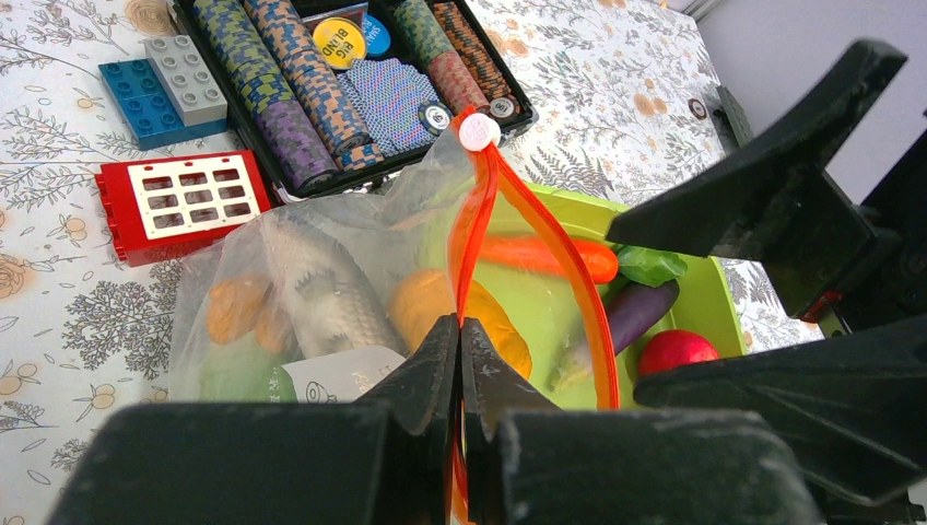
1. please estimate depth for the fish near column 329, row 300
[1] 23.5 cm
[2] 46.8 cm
[1] 23.5 cm
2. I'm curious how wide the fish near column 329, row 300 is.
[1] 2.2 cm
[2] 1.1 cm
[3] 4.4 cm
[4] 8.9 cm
[3] 4.4 cm
